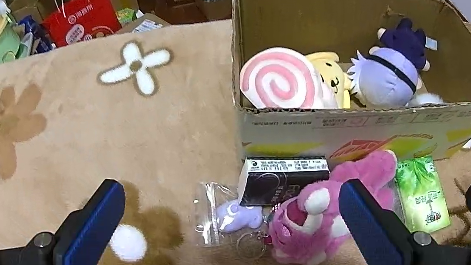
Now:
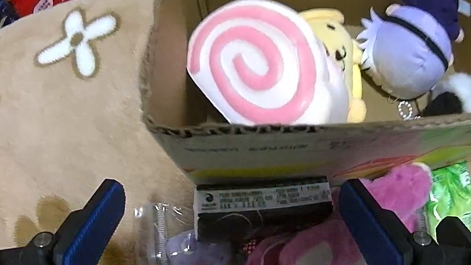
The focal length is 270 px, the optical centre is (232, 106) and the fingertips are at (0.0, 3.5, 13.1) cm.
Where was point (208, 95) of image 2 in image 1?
[254, 103]
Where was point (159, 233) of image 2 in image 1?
[211, 202]
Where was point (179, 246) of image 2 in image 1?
[226, 210]
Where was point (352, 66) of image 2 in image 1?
[343, 91]
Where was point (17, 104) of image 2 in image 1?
[81, 113]
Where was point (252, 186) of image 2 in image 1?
[279, 158]
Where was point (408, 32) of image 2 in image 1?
[383, 66]
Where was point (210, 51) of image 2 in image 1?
[255, 78]
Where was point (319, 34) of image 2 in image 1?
[319, 69]
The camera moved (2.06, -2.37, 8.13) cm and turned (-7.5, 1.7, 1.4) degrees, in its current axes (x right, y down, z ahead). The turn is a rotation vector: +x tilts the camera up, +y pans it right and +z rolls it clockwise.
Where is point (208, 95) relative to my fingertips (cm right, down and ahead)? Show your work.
Match in image 1: (254, 103)
Lens distortion: small
Without the rotation = (254, 103) rotated by (7.5, -1.7, -1.4) degrees = (246, 67)
Shift in x = 246 − 208 = 38 px
Pixels from centre = 246 − 232 = 14 px
Depth = (focal length × move right − pixels from centre × move ahead) / shift = (270 × 2.06 − 14 × 8.13) / 38 = (556.2 − 113.82) / 38 = 442.38 / 38 = 11.6 cm
Right of the camera = (x − centre x) × depth / focal length = (208 − 232) × 11.6 / 270 = -1.0 cm
Down from the camera = (y − centre y) × depth / focal length = (95 − 106) × 11.6 / 270 = -0.5 cm
Offset = (right, down, depth) − fingertips = (-1.0, -0.5, 11.6) − (0.0, 3.5, 13.1) = (-1.0, -4.0, -1.5) cm
If I closed now, would that point be between the fingertips? no
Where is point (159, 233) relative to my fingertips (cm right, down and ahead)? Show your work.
Match in image 1: (211, 202)
Lens distortion: too large to triangulate
Estimated depth ≈ 15.0 cm
Right of the camera ≈ -4.5 cm
Down from the camera ≈ 7.9 cm
Offset = (right, down, depth) − fingertips = (-4.5, 7.9, 15.0) − (0.0, 3.5, 13.1) = (-4.5, 4.4, 1.9) cm
If I closed now, would that point be between the fingertips? no
